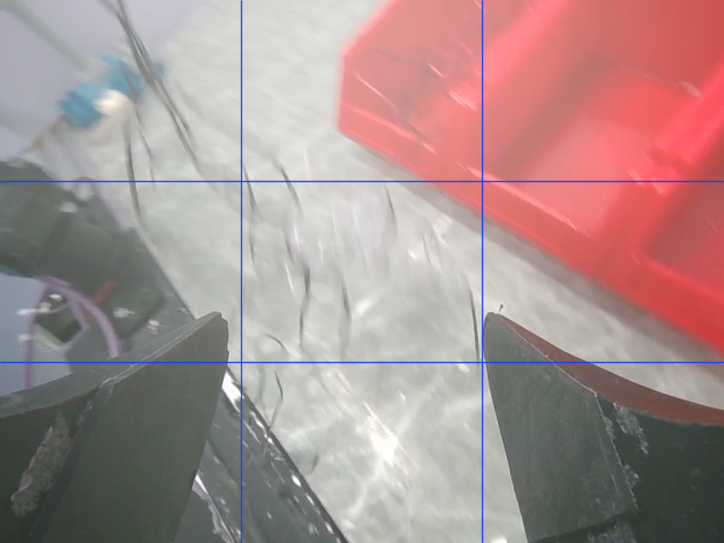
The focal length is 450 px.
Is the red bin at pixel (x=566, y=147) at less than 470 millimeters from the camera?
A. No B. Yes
B. Yes
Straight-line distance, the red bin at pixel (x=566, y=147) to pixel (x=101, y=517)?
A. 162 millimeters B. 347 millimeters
B. 347 millimeters
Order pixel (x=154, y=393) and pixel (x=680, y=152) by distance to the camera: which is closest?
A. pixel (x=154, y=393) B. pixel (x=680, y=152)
A. pixel (x=154, y=393)
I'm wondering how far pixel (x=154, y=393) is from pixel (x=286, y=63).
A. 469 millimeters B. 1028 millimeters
A. 469 millimeters
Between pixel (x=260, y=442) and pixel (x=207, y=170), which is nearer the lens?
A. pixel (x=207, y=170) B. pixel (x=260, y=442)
B. pixel (x=260, y=442)
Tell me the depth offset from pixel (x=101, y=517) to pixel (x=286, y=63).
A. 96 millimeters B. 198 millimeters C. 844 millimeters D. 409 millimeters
D. 409 millimeters
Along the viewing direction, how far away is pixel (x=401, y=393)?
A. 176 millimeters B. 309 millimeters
B. 309 millimeters
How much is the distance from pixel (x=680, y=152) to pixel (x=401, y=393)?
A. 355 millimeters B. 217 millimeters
B. 217 millimeters
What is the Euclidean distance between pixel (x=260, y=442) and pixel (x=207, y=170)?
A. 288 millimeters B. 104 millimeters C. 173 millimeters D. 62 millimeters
A. 288 millimeters
